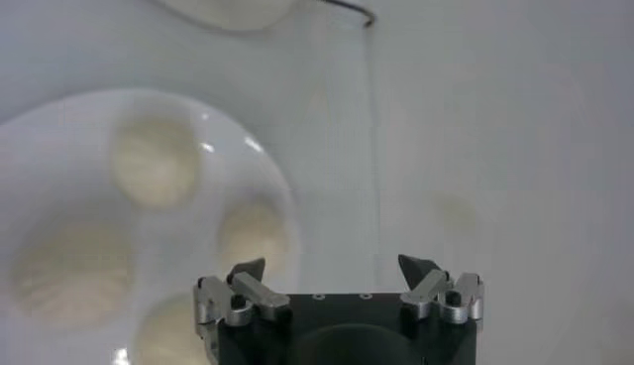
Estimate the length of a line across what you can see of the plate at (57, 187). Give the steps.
Physical size ≈ 21.4 cm
Edges: (150, 90), (150, 309)
Size in pixels = 309 - 90 = 219 px
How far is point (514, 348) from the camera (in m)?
0.430
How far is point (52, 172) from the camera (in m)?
0.263
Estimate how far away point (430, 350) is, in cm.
13.3
